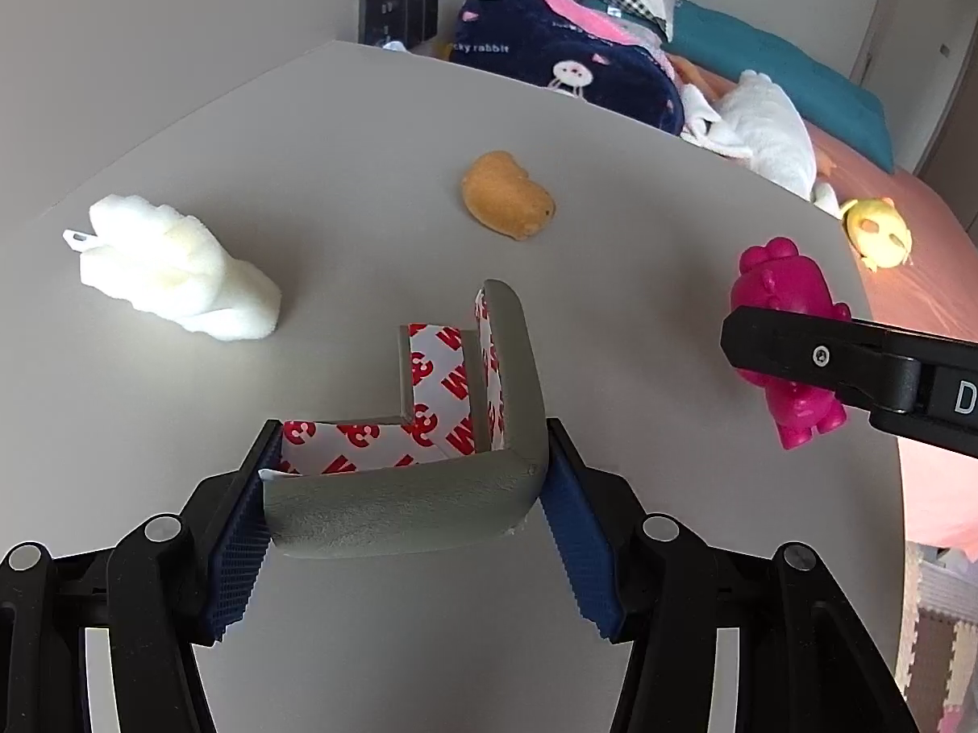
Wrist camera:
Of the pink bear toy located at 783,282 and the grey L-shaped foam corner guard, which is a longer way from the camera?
the pink bear toy
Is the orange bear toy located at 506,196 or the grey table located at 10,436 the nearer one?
the grey table
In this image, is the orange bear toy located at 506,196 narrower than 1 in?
no
